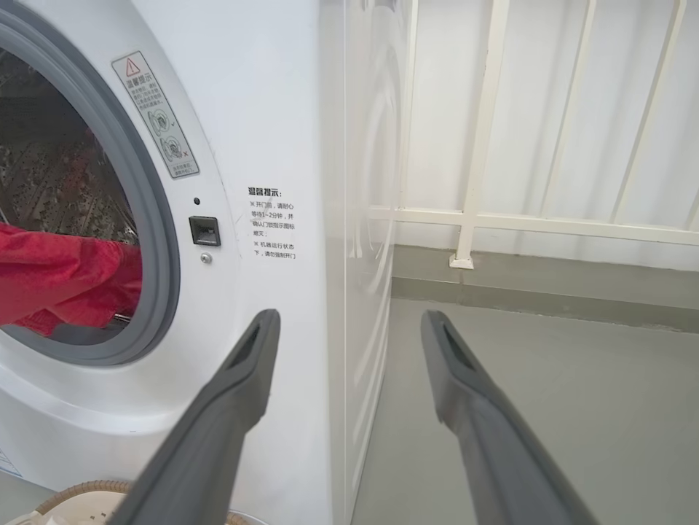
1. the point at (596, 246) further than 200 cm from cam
Nope
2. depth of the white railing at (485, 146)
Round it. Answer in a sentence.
The scene depth at the white railing at (485, 146) is 101 cm.
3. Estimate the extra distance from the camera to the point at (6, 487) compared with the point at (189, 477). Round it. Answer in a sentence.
Compared with the point at (189, 477), the point at (6, 487) is farther from the lens by 47 cm.
